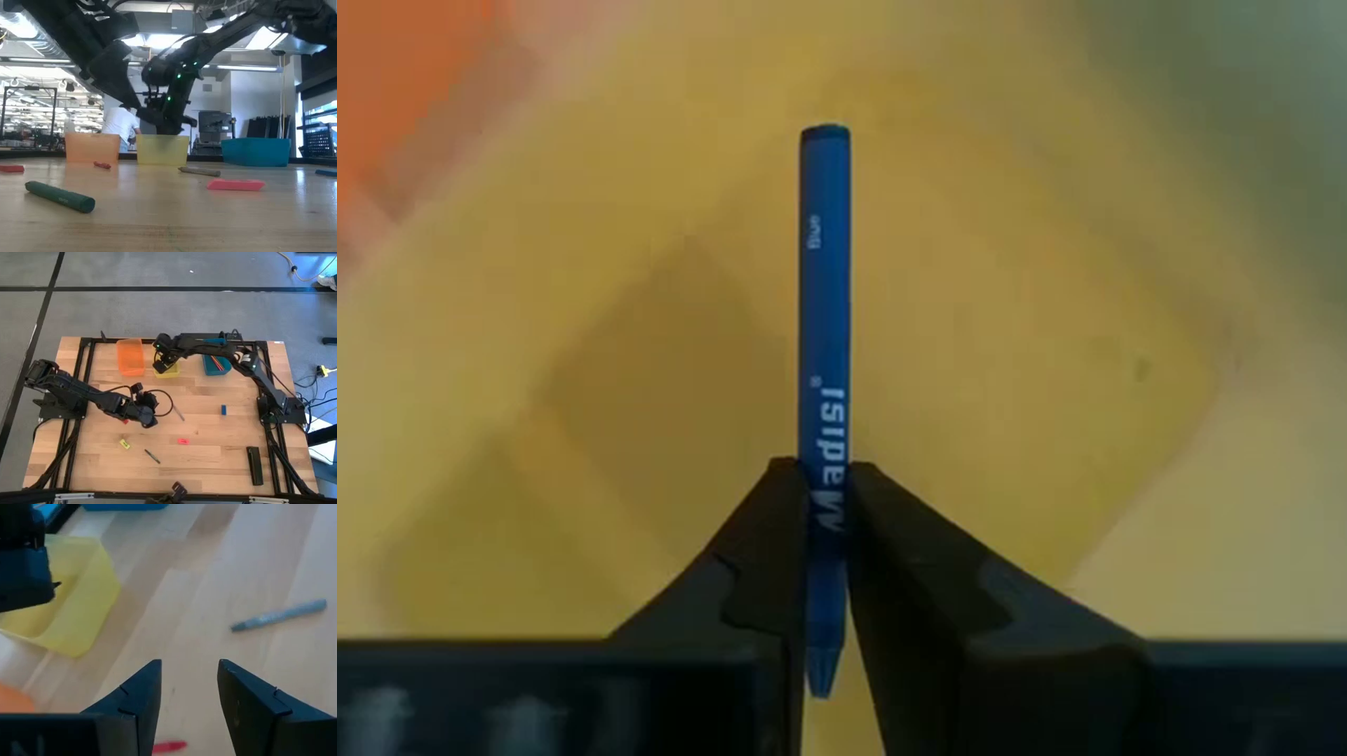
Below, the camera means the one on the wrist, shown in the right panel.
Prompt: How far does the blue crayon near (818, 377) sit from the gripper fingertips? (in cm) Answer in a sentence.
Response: Measured from the fingertips, the blue crayon near (818, 377) is 2.2 cm away.

